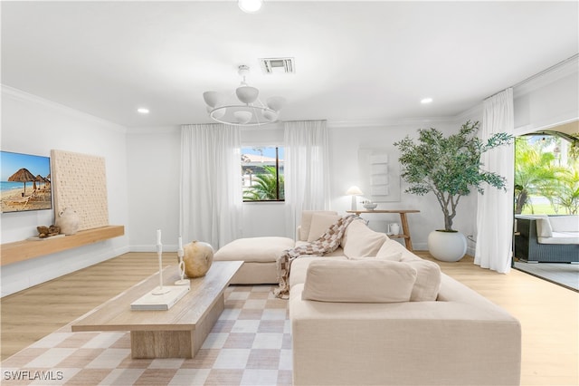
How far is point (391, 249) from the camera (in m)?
2.202
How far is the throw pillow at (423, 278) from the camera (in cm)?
152.6
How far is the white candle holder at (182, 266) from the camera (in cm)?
234.0
